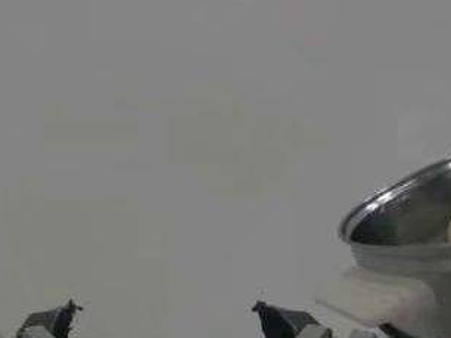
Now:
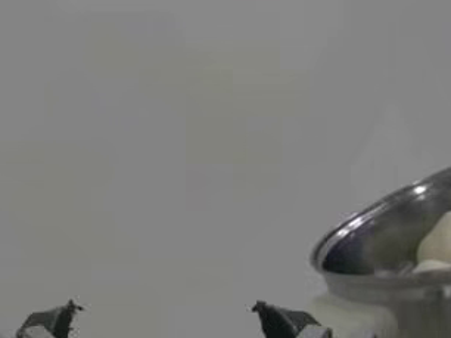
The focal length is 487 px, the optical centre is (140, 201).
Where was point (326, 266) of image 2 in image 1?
[355, 238]
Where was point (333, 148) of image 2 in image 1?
[359, 124]
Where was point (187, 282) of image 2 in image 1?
[205, 259]
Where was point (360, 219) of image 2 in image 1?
[390, 193]
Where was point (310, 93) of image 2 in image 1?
[336, 67]
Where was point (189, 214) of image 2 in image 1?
[208, 190]
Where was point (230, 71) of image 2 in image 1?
[254, 43]
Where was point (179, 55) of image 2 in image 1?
[201, 25]
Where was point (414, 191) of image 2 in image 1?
[448, 166]
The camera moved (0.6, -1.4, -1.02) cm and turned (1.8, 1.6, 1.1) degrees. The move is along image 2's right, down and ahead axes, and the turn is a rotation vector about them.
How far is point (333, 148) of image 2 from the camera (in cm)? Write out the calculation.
Match in image 1: (359, 124)
Lens distortion: small
Corrected for the turn = (359, 124) rotated by (-1.8, -1.6, -1.1) degrees = (341, 136)
Shift in y = 136 - 148 = -12 px
Pixels from centre = 136 - 201 = -65 px
Depth = (focal length * move down - pixels from centre * move ahead) / shift = (487 * (-1.4) - (-65) * (-1.02)) / (-12) = (-681.8 - 66.3) / (-12) = -748.1 / (-12) = 62.3 cm
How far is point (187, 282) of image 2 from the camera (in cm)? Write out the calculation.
Match in image 1: (205, 259)
Lens distortion: small
Corrected for the turn = (205, 259) rotated by (-1.8, -1.6, -1.1) degrees = (193, 273)
Shift in y = 273 - 282 = -9 px, too small to triangulate
Estimated depth ≈ 62.9 cm
